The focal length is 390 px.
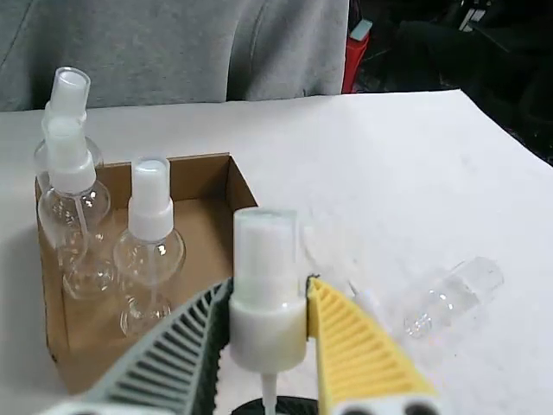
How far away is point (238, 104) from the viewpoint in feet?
1.741

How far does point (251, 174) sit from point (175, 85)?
14.6cm

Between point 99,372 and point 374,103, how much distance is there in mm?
533

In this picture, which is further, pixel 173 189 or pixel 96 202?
pixel 173 189

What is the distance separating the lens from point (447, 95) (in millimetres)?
703

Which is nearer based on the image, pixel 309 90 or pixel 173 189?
pixel 173 189

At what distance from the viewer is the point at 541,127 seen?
1639 mm

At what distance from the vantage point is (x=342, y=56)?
0.563 meters

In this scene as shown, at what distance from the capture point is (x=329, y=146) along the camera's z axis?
1.668ft

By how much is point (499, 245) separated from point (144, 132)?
423 mm

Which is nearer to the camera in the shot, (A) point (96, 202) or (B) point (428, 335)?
(A) point (96, 202)

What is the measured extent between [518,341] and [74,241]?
14.88 inches

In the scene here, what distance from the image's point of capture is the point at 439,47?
1.696m

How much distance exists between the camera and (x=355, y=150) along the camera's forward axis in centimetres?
51.6

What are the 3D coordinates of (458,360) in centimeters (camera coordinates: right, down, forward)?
(15.2, 12.7, 32.8)

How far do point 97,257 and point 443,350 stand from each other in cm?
28.8

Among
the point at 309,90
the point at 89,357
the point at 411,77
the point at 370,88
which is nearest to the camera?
the point at 89,357

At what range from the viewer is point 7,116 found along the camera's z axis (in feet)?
1.362

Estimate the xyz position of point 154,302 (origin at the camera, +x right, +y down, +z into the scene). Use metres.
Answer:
(-0.081, 0.062, 0.258)

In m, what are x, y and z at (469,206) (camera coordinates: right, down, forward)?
(0.239, -0.003, 0.485)

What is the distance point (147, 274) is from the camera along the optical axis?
22.9 centimetres

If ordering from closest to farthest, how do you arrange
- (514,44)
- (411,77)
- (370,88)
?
(514,44) → (411,77) → (370,88)

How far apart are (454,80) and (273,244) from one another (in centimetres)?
193.6
